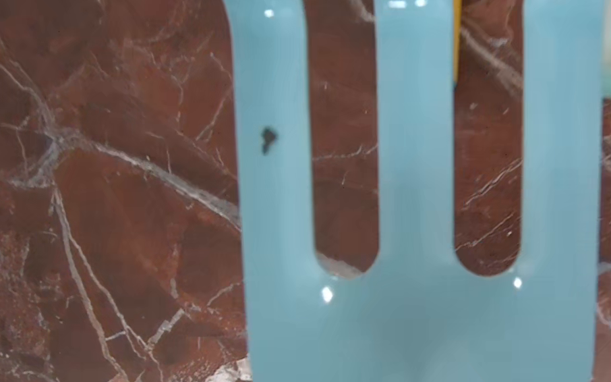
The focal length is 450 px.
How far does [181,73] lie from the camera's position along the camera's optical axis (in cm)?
22.5

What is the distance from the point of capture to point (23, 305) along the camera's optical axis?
0.875 feet

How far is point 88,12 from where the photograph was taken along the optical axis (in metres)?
0.248

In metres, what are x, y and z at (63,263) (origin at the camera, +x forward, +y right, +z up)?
(0.255, -0.113, -0.036)

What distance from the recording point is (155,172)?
0.230 meters

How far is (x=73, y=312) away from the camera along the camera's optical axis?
0.252 meters

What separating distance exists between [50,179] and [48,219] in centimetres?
1.8

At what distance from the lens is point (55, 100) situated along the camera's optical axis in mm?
257

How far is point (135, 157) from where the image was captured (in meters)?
0.236

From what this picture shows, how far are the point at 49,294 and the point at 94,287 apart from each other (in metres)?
0.028

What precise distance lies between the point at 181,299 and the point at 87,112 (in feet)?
0.302

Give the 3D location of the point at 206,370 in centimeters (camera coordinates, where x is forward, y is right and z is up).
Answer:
(21.7, -4.4, -7.7)

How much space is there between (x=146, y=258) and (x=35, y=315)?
0.245ft

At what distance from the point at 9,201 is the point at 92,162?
0.180ft

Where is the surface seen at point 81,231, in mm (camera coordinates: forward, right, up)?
(250, -102, -21)

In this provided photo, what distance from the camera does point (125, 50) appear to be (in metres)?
0.239

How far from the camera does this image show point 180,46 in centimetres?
22.5
